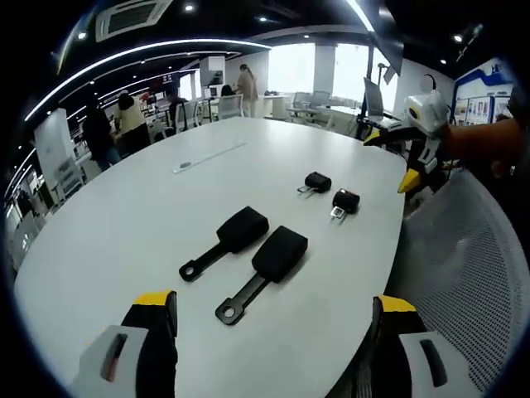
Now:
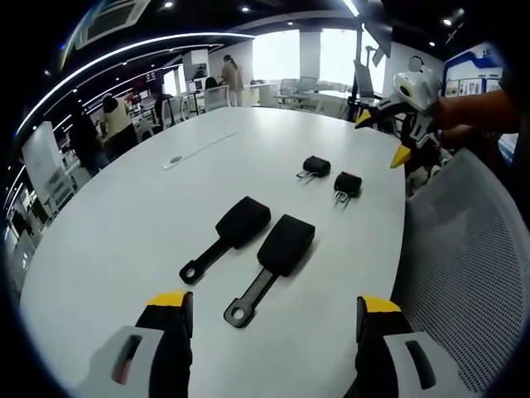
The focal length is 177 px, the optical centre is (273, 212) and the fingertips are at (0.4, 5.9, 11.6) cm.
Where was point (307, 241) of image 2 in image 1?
[300, 252]
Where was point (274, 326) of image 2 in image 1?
[262, 327]
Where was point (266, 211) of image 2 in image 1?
[264, 221]
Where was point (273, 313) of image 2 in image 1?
[263, 315]
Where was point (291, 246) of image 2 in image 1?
[285, 255]
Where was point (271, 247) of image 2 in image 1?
[265, 254]
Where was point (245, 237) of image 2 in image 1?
[243, 243]
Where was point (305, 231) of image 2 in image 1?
[299, 242]
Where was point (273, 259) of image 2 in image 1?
[266, 265]
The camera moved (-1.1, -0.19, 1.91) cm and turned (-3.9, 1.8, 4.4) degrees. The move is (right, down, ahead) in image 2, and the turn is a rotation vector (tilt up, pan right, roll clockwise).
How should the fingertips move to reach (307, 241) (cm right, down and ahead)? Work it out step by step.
In image 1: (300, 252)
Lens distortion: too large to triangulate
Estimated depth ≈ 21.9 cm
Right of the camera ≈ 4.3 cm
Down from the camera ≈ 3.8 cm
Offset = (right, down, depth) - fingertips = (4.3, 3.8, 21.9) - (0.4, 5.9, 11.6) = (3.9, -2.1, 10.3) cm
Would the fingertips close on that exact spot? no
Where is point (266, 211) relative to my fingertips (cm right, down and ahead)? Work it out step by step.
In image 1: (264, 221)
Lens distortion: small
Without the rotation = (264, 221) rotated by (3.9, -1.8, -4.4) degrees = (259, 210)
Shift in x = 259 - 266 = -7 px, too small to triangulate
Estimated depth ≈ 26.2 cm
Right of the camera = (x - centre x) × depth / focal length = (266 - 273) × 26.2 / 177 = -1.0 cm
Down from the camera = (y - centre y) × depth / focal length = (211 - 212) × 26.2 / 177 = -0.1 cm
Offset = (right, down, depth) - fingertips = (-1.0, -0.1, 26.2) - (0.4, 5.9, 11.6) = (-1.4, -6.0, 14.6) cm
Would the fingertips close on that exact spot? no
